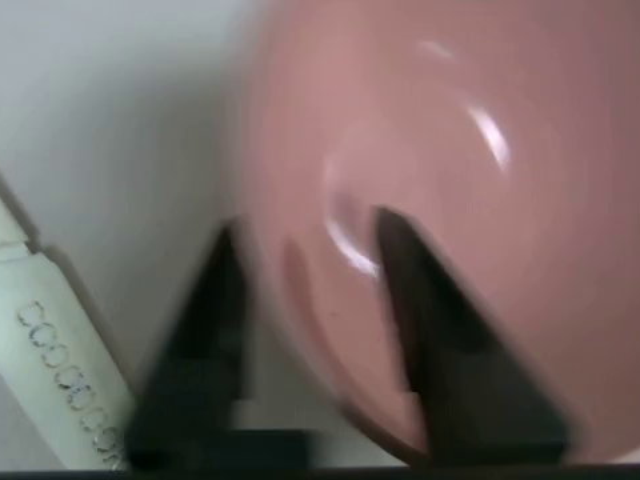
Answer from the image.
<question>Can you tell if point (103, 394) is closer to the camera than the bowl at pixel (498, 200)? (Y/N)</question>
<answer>Y</answer>
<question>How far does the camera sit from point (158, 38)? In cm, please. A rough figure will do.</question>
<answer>about 17 cm</answer>
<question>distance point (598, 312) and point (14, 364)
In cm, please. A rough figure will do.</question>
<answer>about 19 cm</answer>
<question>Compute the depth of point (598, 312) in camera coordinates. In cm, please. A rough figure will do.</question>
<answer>about 16 cm</answer>
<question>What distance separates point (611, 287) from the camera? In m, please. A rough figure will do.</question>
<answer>about 0.16 m</answer>
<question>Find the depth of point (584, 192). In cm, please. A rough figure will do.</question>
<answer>about 16 cm</answer>
